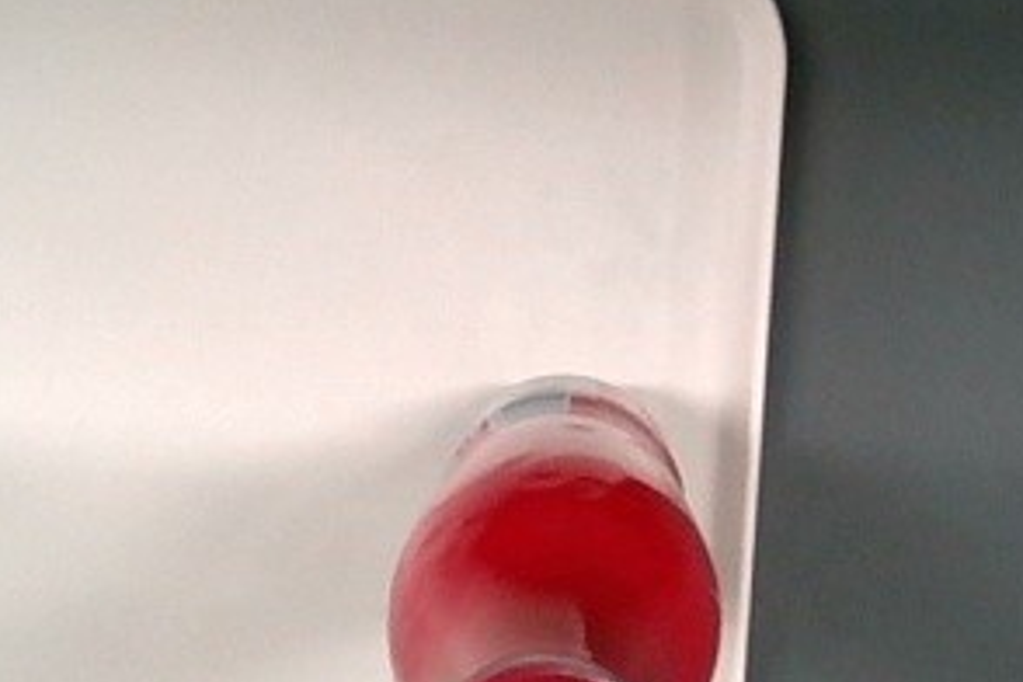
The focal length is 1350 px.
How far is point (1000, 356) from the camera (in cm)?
34.1
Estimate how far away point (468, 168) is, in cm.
33.5
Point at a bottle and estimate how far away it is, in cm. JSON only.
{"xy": [554, 600], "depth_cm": 16.6}
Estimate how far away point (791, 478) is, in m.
0.34
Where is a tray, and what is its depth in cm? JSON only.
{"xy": [15, 276], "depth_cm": 33.5}
